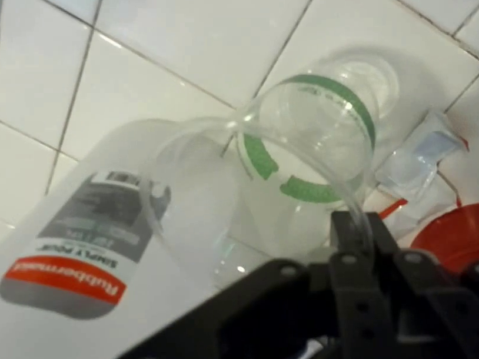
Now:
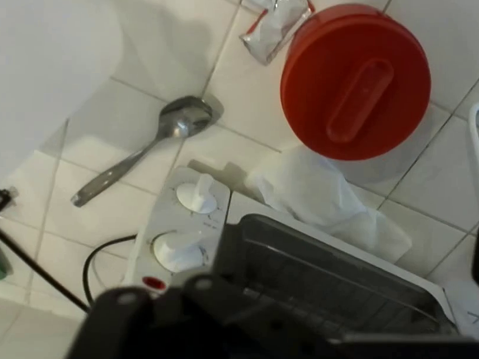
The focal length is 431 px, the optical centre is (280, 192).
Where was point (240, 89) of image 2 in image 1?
hidden
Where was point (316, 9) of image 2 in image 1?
[462, 204]
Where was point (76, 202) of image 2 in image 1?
hidden
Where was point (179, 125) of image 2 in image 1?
hidden
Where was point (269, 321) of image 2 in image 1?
on the gripper
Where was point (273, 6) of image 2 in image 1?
[416, 199]
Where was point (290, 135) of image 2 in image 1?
hidden
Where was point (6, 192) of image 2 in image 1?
hidden
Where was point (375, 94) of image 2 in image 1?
out of view
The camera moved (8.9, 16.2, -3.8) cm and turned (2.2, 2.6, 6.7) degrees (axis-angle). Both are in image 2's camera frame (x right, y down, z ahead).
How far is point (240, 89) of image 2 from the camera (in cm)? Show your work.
In image 1: hidden, so can't triangulate
Depth by eye: about 40.7 cm
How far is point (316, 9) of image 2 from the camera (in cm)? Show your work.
In image 1: (462, 204)
Lens distortion: small
Corrected for the turn = (462, 204) rotated by (-2.2, -2.6, -6.7) degrees = (441, 200)
Parallax in y = 200 - 9 = 191 px
Pixels from centre = 200 - 192 = 8 px
Depth = (focal length * move down - pixels from centre * move ahead) / parallax = (431 * 16.2 - 8 * (-3.8)) / 191 = (6982.2 - (-30.4)) / 191 = 7012.6 / 191 = 36.7 cm
